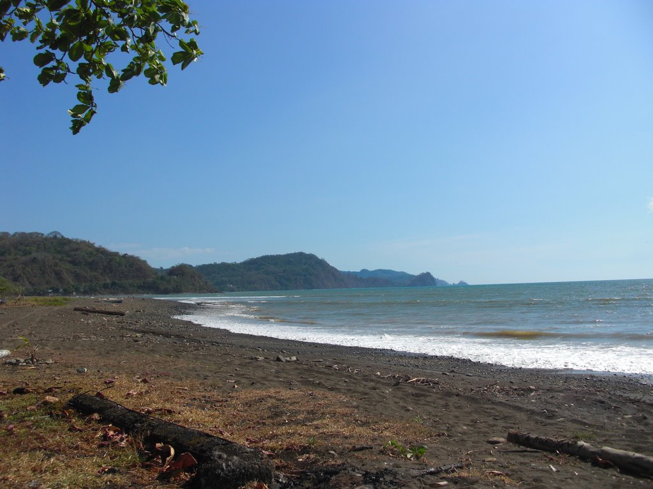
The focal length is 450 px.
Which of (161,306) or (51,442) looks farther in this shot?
(161,306)

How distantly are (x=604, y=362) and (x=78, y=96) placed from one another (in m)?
11.7

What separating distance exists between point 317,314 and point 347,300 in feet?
81.5

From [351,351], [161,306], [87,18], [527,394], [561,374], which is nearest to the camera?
[87,18]

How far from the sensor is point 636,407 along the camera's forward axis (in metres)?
6.50

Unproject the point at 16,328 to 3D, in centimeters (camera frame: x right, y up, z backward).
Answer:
(-961, -262, -1386)

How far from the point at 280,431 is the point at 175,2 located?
3837 mm

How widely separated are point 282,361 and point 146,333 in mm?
7792

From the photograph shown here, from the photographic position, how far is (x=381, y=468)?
11.2 feet

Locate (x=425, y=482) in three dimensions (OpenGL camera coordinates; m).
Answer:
(0.71, -1.72, -3.24)

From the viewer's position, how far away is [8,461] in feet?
10.2

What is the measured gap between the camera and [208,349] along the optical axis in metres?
11.8

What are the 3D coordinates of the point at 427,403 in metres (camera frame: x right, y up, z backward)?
(1.48, -2.33, -6.55)

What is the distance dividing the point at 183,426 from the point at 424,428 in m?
2.72

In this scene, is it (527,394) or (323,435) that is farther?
(527,394)

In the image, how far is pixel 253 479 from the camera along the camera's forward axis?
9.64ft

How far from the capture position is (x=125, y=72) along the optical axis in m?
3.48

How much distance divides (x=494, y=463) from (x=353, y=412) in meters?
2.04

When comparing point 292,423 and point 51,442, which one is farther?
point 292,423

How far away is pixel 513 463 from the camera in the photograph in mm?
3828

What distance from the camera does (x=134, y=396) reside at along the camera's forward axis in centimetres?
504

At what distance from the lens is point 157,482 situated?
9.75ft

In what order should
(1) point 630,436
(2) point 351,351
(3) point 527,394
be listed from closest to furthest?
(1) point 630,436, (3) point 527,394, (2) point 351,351
